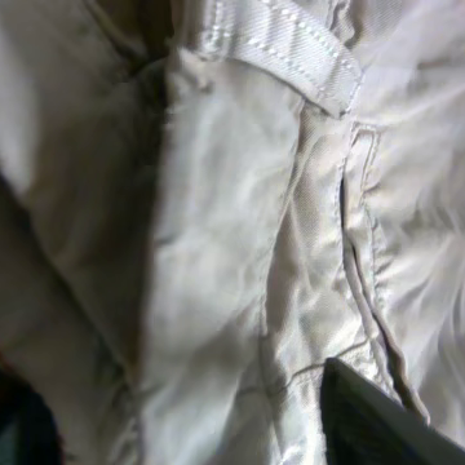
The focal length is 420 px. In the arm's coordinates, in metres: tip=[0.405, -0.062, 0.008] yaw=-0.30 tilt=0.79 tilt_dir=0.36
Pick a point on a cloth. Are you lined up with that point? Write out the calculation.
Cloth: pixel (204, 212)
Going straight down, the gripper lands at: (190, 380)
Gap right in the image ≈ 0.001 m
Gap up in the image ≈ 0.038 m
Image right, in the arm's axes = (cos(yaw), sin(yaw)) = (cos(-0.30), sin(-0.30)) = (0.955, -0.296)
Image up, in the arm's axes = (-sin(yaw), cos(yaw)) = (0.296, 0.955)
Move = gap right * image right + gap up * image up = 0.001 * (0.955, -0.296) + 0.038 * (0.296, 0.955) = (0.012, 0.036) m
New position = tip + move = (0.405, -0.062) + (0.012, 0.036) = (0.417, -0.026) m
Length of the move = sqrt(0.012^2 + 0.036^2) = 0.038 m
Lined up (within 0.02 m)? 0.038 >= 0.02, so no
